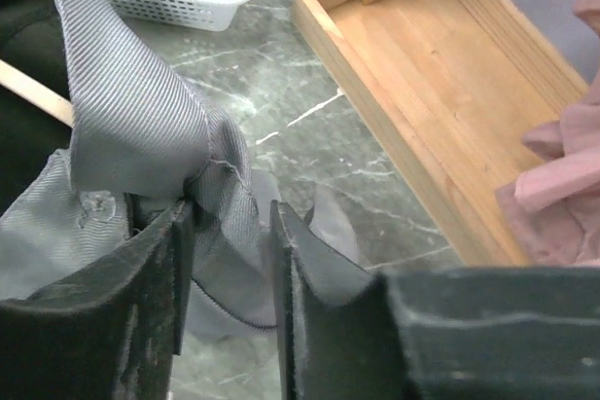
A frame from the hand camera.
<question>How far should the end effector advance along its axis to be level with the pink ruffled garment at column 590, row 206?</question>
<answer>3.2 in</answer>
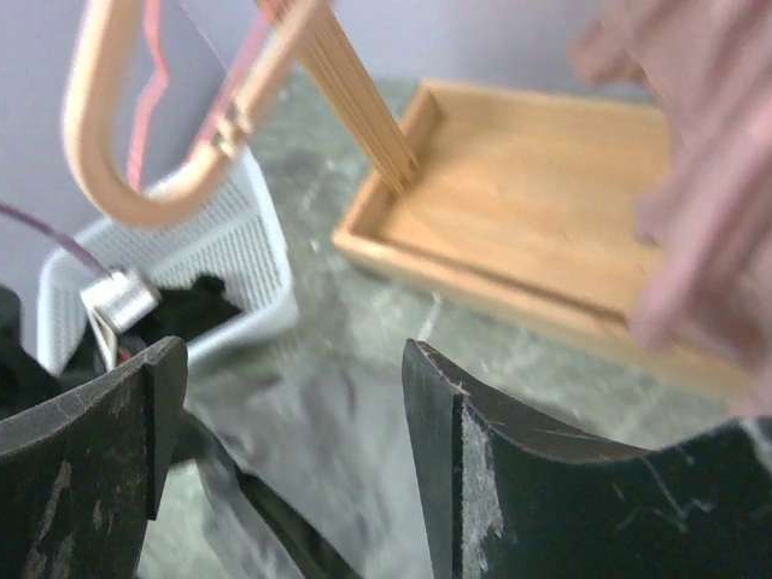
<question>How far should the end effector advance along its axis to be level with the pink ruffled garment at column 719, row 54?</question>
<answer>6.2 in</answer>
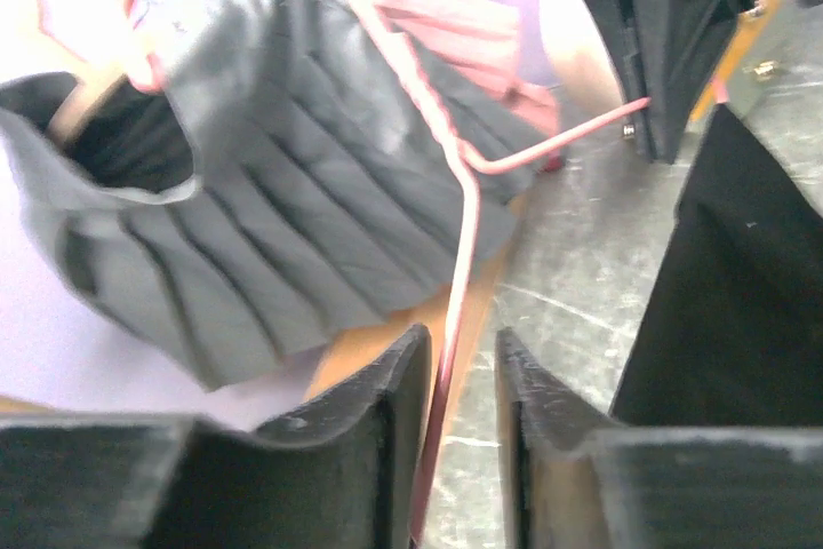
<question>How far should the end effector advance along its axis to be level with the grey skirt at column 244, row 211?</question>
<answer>11.0 in</answer>
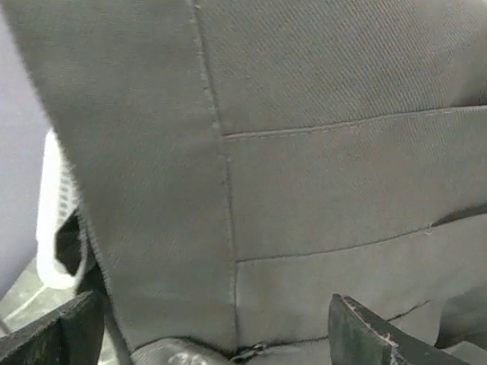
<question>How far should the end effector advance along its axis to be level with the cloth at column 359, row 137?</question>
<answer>1.7 in</answer>
